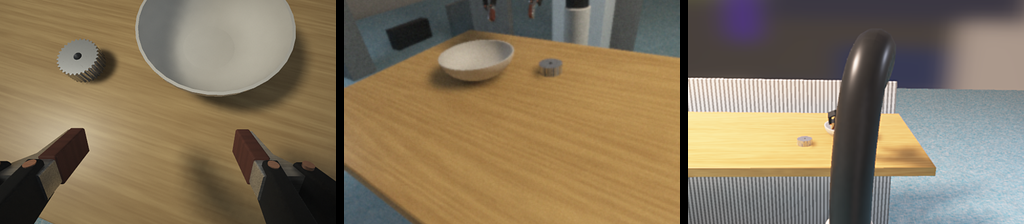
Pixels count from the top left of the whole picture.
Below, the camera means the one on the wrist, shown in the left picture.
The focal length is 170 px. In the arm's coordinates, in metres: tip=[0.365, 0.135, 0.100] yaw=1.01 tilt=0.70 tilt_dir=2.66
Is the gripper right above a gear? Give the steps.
Gear: pixel (84, 65)
Going straight down, the gripper lands at: (172, 148)
Error right in the image ≈ -0.102 m
Error up in the image ≈ 0.092 m
Image right, in the arm's axes = (cos(yaw), sin(yaw)) = (cos(1.01), sin(1.01)) = (0.532, 0.847)
Image up, in the arm's axes = (-sin(yaw), cos(yaw)) = (-0.847, 0.532)
Move = error right × image right + error up × image up = -0.102 × (0.532, 0.847) + 0.092 × (-0.847, 0.532) = (-0.132, -0.037) m
New position = tip + move = (0.365, 0.135) + (-0.132, -0.037) = (0.233, 0.098) m
Distance to move = √((-0.132)² + (-0.037)²) = 0.137 m
Lined up (within 0.02 m)? 0.137 ≥ 0.02, so no
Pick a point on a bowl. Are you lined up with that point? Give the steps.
Bowl: pixel (215, 30)
Going straight down, the gripper lands at: (172, 148)
Error right in the image ≈ 0.053 m
Error up in the image ≈ 0.149 m
Image right, in the arm's axes = (cos(yaw), sin(yaw)) = (cos(1.01), sin(1.01)) = (0.532, 0.847)
Image up, in the arm's axes = (-sin(yaw), cos(yaw)) = (-0.847, 0.532)
Move = error right × image right + error up × image up = 0.053 × (0.532, 0.847) + 0.149 × (-0.847, 0.532) = (-0.098, 0.124) m
New position = tip + move = (0.365, 0.135) + (-0.098, 0.124) = (0.267, 0.259) m
Distance to move = √((-0.098)² + 0.124²) = 0.158 m
Lined up (within 0.02 m)? 0.158 ≥ 0.02, so no
